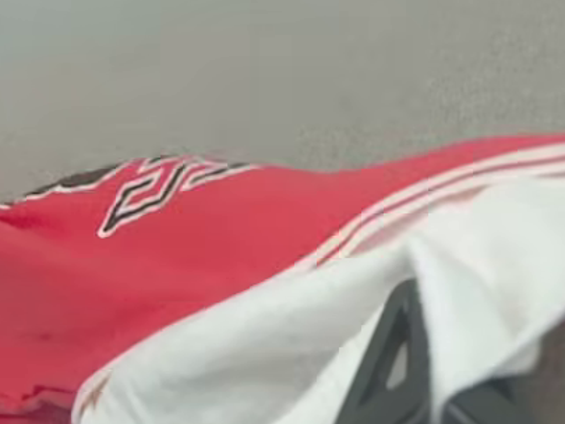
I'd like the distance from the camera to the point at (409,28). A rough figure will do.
roughly 0.34 metres
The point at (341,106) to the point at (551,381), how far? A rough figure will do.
roughly 0.18 metres
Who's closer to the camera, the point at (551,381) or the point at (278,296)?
the point at (278,296)
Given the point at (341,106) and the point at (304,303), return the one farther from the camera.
the point at (341,106)
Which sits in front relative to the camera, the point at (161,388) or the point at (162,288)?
the point at (161,388)
